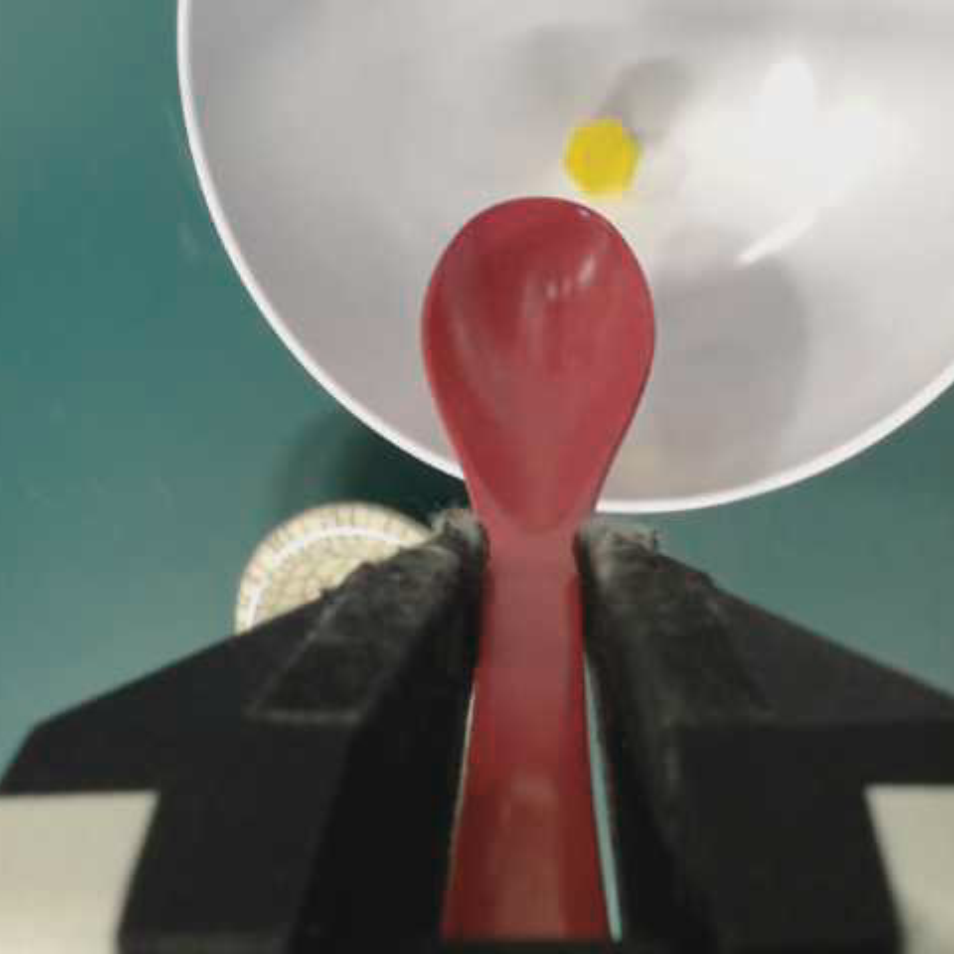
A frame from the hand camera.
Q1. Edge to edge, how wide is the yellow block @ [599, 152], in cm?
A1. 1.4cm.

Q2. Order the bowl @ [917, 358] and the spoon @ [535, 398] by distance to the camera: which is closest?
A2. The spoon.

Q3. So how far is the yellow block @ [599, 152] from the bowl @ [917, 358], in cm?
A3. 7.6cm.

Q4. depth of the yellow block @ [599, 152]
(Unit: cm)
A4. 24.6cm.

